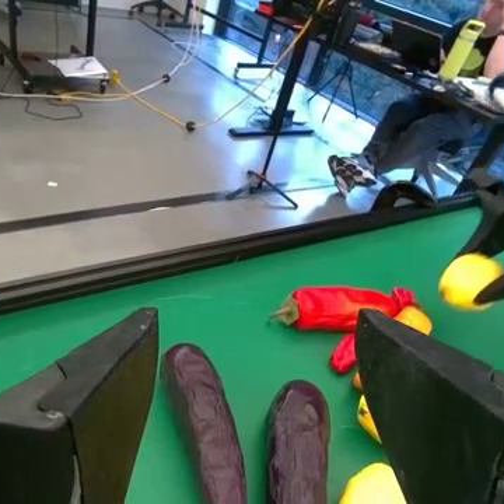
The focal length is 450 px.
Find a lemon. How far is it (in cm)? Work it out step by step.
Position in the image: (472, 272)
Opposite edges: (456, 307), (481, 256)
Span in pixels = sqrt((481 - 456)^2 + (307 - 256)^2) = 57 px
True span: about 5.1 cm
Distance = focal length * true span / span in pixels = 450 * 5.1 / 57 = 40.3 cm
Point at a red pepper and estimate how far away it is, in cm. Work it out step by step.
Position in the image: (319, 308)
Opposite edges: (344, 287), (344, 331)
Span in pixels = 331 - 287 = 44 px
True span: about 3.9 cm
Distance = focal length * true span / span in pixels = 450 * 3.9 / 44 = 39.9 cm
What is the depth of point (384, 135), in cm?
252.9
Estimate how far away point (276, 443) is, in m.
0.28
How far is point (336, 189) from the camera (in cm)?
252.4
